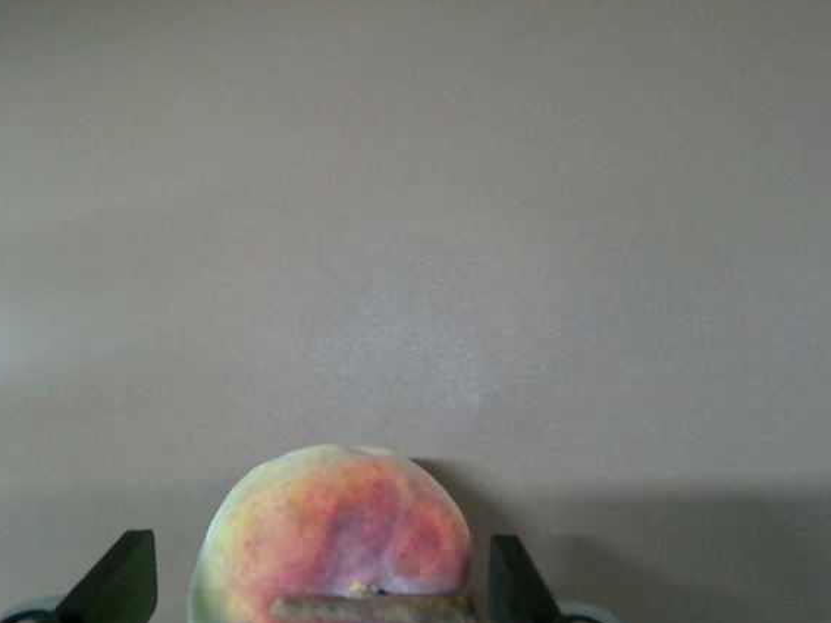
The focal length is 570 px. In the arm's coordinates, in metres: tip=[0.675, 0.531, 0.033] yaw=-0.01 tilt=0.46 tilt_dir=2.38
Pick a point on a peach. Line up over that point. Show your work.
Peach: at (334, 566)
Going straight down, the gripper lands at: (327, 547)
Offset right in the picture ≈ 0.015 m
Offset up in the picture ≈ 0.001 m
Picture right, in the arm's axes = (cos(yaw), sin(yaw)) = (cos(-0.01), sin(-0.01)) = (1.000, -0.010)
Picture up, in the arm's axes = (-sin(yaw), cos(yaw)) = (0.010, 1.000)
Move = offset right × picture right + offset up × picture up = 0.015 × (1.000, -0.010) + 0.001 × (0.010, 1.000) = (0.015, 0.001) m
Goal = tip + move = (0.675, 0.531) + (0.015, 0.001) = (0.690, 0.532) m
Length of the move = √(0.015² + 0.001²) = 0.015 m
Lined up to begin with (within 0.02 m)? 0.015 < 0.02, so yes
